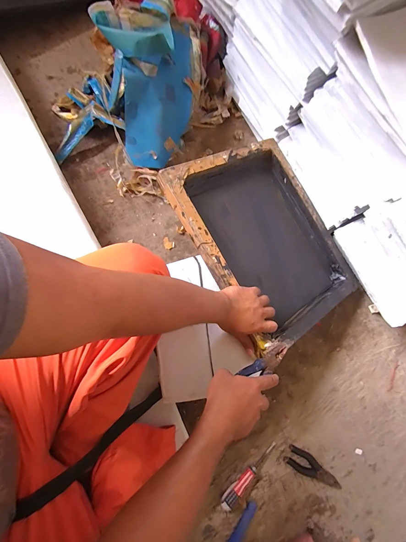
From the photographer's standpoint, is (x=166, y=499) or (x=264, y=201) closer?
(x=166, y=499)

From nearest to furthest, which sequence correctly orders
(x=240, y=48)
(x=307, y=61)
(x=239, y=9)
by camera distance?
(x=307, y=61)
(x=239, y=9)
(x=240, y=48)

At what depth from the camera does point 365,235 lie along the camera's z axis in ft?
2.04

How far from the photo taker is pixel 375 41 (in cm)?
41.4

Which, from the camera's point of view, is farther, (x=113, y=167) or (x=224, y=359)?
(x=113, y=167)

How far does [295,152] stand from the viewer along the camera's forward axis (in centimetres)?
67.1

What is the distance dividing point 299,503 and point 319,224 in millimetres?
678

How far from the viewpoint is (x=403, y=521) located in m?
0.63

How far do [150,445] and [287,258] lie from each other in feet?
1.68

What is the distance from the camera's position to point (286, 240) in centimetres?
67.6

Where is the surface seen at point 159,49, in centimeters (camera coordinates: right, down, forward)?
(-9.1, -45.8, 54.8)

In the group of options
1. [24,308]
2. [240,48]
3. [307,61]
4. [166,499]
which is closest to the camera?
[24,308]

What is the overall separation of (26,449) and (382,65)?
0.81m

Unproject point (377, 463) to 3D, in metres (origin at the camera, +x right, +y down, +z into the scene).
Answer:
(0.433, 0.476, 0.656)

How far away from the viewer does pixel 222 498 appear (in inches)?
23.94

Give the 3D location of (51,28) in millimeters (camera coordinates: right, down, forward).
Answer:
(-408, -653, 712)

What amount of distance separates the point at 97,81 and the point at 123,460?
0.85 m

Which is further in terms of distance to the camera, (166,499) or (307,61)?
(307,61)

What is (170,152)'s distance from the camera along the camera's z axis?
693mm

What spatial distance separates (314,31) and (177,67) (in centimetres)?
29.9

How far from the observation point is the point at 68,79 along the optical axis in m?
0.71

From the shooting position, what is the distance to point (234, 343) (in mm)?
548

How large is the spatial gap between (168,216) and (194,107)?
0.28 meters
